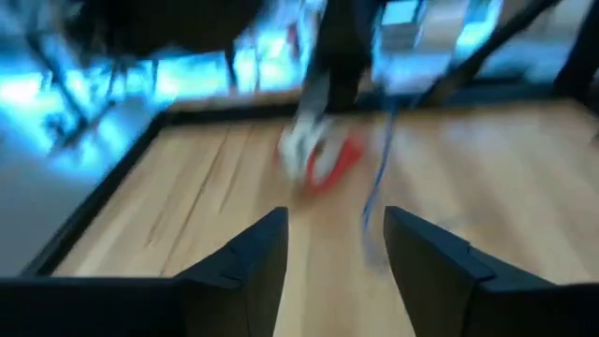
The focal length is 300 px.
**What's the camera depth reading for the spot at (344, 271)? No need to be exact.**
about 32 centimeters

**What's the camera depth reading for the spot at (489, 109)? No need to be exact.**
about 52 centimeters

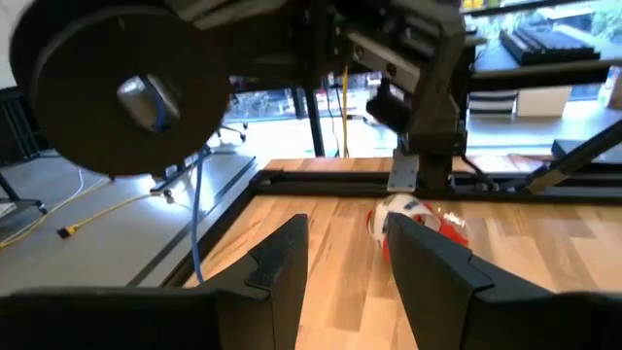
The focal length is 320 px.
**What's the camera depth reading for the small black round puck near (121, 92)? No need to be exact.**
about 11 centimeters

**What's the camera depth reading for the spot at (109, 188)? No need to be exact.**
about 287 centimeters

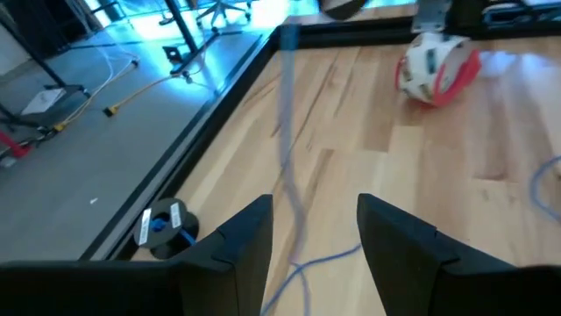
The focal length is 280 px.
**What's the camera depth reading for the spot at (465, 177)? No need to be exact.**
about 31 centimeters

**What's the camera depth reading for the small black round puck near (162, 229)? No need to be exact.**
about 33 centimeters

